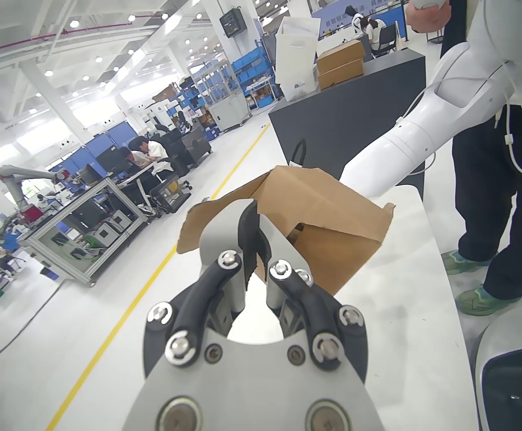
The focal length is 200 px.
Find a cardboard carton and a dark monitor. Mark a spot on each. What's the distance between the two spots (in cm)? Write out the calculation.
Cardboard carton: pixel (352, 69), depth: about 88.1 cm
Dark monitor: pixel (111, 159), depth: about 270.0 cm
Gap in the image plane: about 251.3 cm
Depth gap = 270.0 - 88.1 = 181.9 cm
Total distance = sqrt(gap in the image plane^2 + depth gap^2) = sqrt(251.3^2 + 181.9^2) = 310.2 cm
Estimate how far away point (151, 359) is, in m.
0.059
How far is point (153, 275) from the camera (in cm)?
198.7
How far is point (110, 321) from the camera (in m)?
1.741
